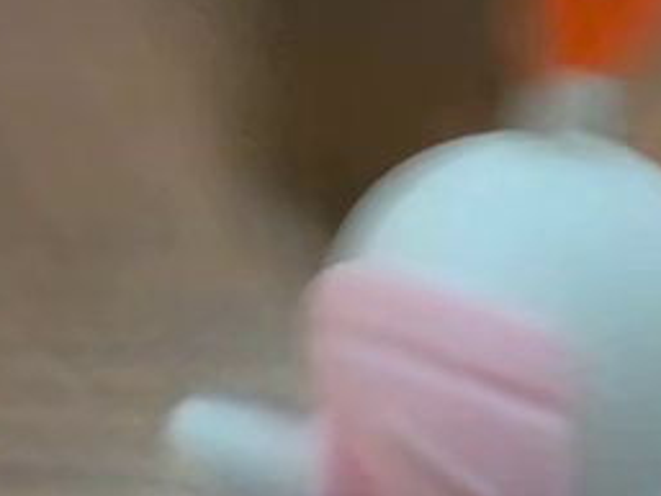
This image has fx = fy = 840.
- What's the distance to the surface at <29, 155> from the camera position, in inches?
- About 7.6 in.
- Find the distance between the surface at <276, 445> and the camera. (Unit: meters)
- About 0.192 m.
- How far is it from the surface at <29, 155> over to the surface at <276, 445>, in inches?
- About 3.3 in.
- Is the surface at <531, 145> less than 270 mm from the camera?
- Yes.
